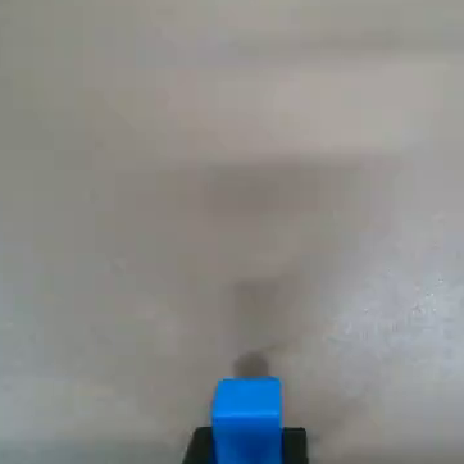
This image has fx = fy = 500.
Measure how far the blue cube seen at (x=248, y=414) sits above or below the gripper's centerline in the wrist view. Round it.

2 cm up

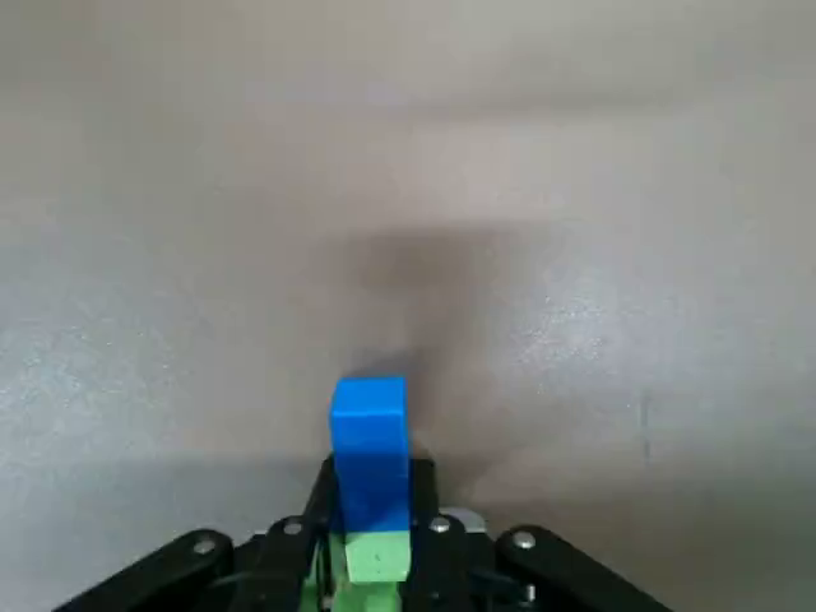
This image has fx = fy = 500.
Measure how far the blue cube seen at (x=370, y=441) sits above or below the gripper's centerline in the wrist view. Round it.

3 cm up

